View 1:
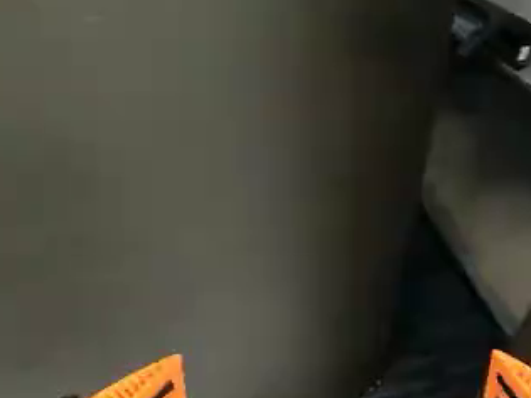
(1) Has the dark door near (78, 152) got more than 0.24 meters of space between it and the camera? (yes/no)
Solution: Yes.
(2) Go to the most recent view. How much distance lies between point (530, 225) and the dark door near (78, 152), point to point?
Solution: 0.993 meters.
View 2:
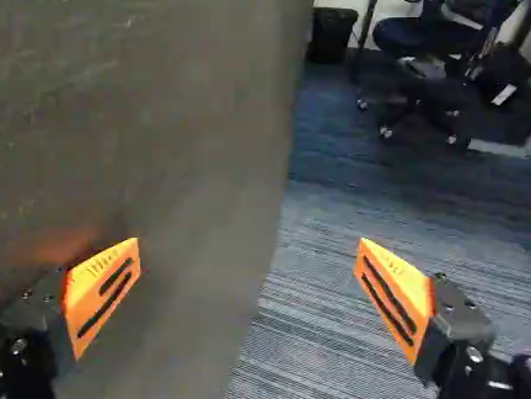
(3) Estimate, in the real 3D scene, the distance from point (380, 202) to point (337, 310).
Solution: 0.585 meters.
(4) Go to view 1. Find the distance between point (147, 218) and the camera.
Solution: 0.416 meters.
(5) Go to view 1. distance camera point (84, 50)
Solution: 0.330 meters.
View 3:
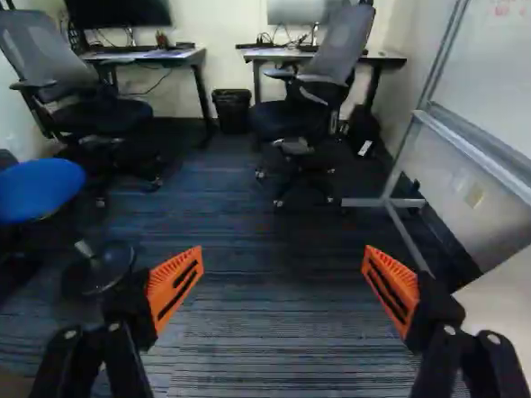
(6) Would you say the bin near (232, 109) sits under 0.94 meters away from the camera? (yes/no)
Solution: No.
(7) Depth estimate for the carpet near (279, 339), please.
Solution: 0.853 meters.
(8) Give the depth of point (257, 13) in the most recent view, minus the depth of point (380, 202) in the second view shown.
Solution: 0.447 meters.
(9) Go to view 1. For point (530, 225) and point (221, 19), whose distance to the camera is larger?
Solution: Point (530, 225).
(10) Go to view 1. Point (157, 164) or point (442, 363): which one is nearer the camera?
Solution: Point (157, 164).
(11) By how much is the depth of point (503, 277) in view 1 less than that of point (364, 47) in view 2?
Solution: 1.613 meters.
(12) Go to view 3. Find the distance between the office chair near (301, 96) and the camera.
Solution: 1.435 meters.
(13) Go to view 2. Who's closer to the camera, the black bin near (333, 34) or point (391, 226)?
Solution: Point (391, 226).
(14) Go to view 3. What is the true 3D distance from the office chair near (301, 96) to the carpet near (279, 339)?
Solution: 1.396 meters.
